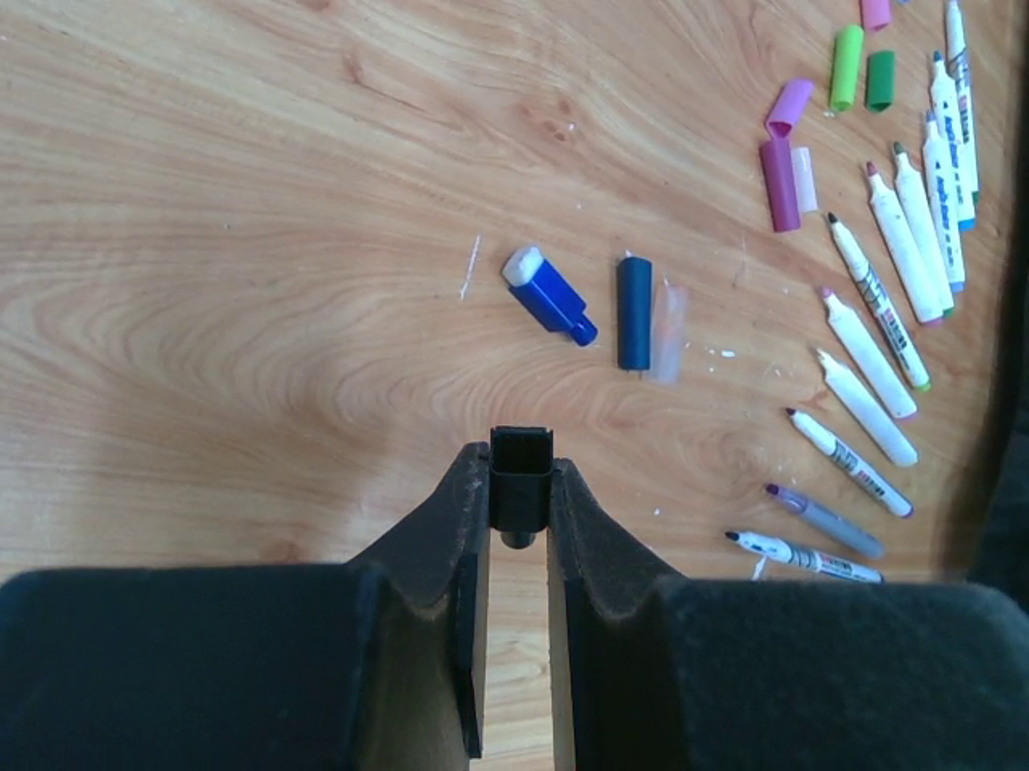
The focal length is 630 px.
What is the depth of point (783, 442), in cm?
30.1
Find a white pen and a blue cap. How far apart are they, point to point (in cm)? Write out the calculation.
White pen: at (841, 381), depth ≈ 31.8 cm
Blue cap: at (541, 288), depth ≈ 20.6 cm
Offset in the image plane ≈ 15.9 cm
Depth offset = 31.8 - 20.6 = 11.2 cm
Total distance = √(offset in the image plane² + depth offset²) = √(15.9² + 11.2²) = 19.4 cm
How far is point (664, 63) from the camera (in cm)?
25.4
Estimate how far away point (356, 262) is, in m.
0.182
